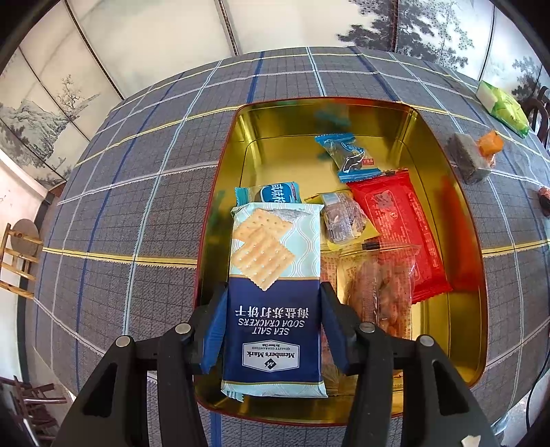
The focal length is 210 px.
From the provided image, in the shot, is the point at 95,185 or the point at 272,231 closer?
the point at 272,231

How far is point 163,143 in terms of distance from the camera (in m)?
0.254

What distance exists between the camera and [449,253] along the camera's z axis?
0.410 feet

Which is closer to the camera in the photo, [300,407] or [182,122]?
[300,407]

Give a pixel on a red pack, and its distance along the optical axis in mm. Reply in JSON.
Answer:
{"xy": [399, 227], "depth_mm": 138}

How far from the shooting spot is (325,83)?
0.843ft

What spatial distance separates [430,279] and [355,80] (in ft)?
1.009

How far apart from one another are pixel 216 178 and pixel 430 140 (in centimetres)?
18.0

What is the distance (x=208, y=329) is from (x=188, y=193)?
0.161 m

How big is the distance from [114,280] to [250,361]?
0.179 meters

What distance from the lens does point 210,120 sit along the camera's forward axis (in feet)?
0.830

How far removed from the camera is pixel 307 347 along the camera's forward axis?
0.097 meters

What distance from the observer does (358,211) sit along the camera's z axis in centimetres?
14.0

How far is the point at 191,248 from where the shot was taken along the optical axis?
0.176 m

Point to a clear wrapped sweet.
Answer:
(342, 220)

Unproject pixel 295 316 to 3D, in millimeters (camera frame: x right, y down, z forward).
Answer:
(11, 43, 104)

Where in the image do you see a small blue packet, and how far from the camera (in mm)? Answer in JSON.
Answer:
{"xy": [275, 194], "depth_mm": 150}

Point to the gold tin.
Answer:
(457, 229)

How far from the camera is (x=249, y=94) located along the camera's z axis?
0.267 meters

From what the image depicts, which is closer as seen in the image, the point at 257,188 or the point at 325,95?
the point at 257,188

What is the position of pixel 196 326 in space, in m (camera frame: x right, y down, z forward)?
(-0.032, 0.038, 0.078)

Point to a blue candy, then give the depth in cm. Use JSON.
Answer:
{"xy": [351, 156], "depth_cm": 16.1}
